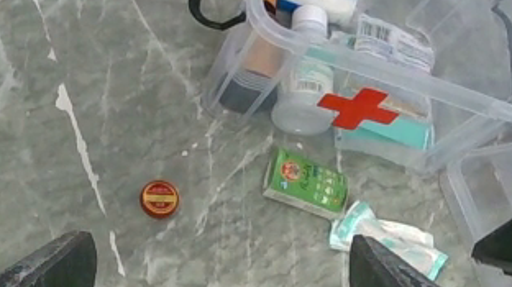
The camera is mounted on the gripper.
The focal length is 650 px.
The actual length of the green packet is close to 6.2 cm.
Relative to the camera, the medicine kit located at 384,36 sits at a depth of 51.3 cm.
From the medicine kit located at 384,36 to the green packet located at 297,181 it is 14.5 cm.
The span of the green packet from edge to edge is 3.4 cm.
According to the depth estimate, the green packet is 46.4 cm from the camera.
